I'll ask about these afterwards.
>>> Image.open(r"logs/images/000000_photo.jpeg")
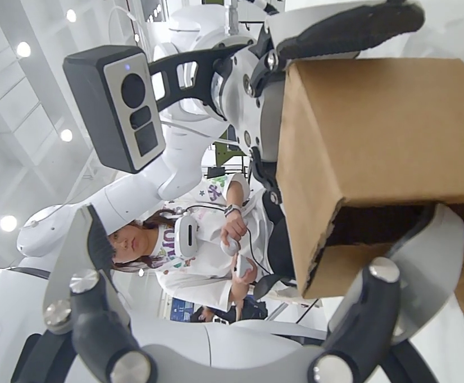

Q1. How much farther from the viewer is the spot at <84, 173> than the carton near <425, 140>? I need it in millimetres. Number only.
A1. 5553

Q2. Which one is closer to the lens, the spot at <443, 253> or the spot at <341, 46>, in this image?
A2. spot at <443, 253>

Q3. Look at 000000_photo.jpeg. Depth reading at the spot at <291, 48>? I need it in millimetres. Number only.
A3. 113

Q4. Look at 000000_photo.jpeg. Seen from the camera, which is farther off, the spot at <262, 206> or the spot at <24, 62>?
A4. spot at <24, 62>

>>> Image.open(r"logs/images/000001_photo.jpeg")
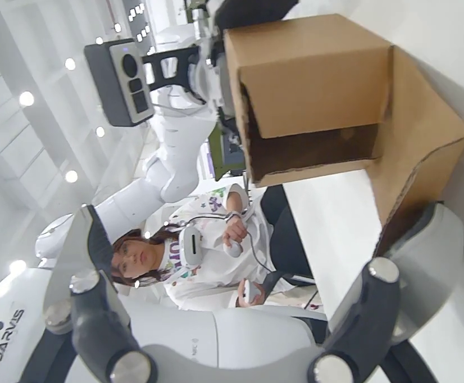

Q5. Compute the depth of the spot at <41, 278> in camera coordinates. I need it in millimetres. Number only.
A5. 467

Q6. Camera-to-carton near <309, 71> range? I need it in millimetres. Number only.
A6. 130

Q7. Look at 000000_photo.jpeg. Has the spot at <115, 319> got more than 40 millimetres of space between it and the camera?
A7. Yep.

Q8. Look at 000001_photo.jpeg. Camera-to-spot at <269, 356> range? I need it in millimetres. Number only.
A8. 468

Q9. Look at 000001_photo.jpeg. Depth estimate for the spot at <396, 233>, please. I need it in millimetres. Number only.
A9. 99

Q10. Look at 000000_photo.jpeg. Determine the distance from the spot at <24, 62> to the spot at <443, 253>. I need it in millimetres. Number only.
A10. 6251

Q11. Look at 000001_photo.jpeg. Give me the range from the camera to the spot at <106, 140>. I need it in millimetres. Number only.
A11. 6456

